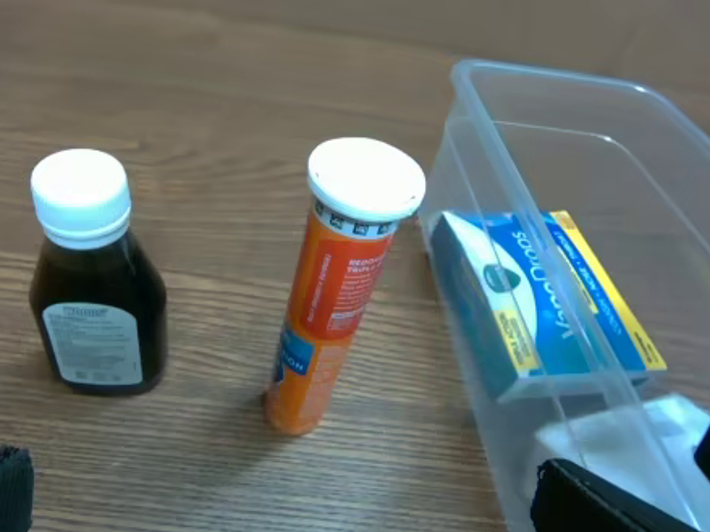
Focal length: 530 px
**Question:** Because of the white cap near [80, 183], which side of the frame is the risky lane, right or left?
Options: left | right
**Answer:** left

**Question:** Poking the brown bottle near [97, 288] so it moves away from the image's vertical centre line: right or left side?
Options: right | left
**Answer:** right

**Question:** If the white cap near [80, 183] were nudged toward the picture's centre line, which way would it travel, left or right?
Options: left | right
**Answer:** right

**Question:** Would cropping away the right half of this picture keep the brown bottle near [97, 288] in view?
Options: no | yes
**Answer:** yes

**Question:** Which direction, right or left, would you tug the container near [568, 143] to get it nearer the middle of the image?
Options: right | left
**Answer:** left

